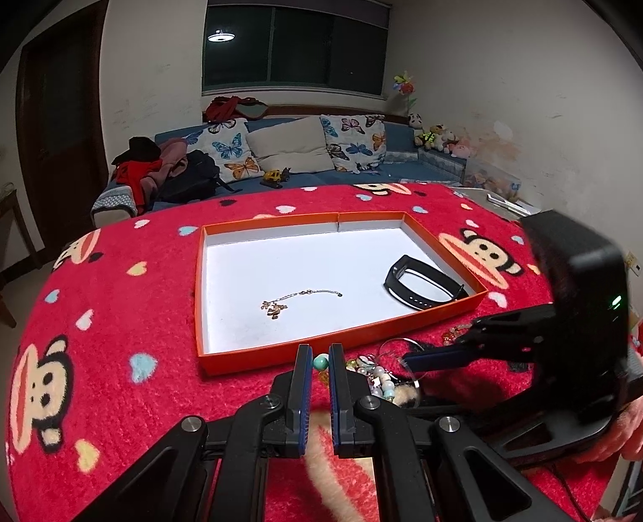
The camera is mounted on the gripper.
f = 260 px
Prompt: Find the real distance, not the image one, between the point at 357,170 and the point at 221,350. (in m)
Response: Close to 1.79 m.

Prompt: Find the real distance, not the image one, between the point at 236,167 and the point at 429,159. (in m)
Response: Close to 1.65 m.

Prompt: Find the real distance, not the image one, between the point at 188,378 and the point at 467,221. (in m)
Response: Close to 0.53 m.

